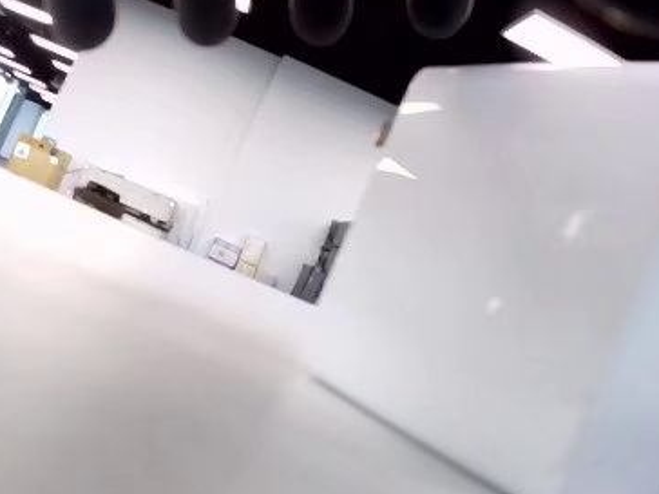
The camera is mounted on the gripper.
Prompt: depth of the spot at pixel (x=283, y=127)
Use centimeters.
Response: It's roughly 615.1 centimeters from the lens.

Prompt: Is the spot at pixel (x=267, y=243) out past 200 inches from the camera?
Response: yes

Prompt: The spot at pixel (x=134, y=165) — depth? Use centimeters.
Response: It's about 611.4 centimeters away.

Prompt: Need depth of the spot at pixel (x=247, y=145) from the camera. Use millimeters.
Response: The depth is 6150 millimeters.

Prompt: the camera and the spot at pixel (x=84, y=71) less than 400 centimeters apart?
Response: no

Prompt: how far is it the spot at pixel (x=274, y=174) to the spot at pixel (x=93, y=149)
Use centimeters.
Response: Around 154.6 centimeters.

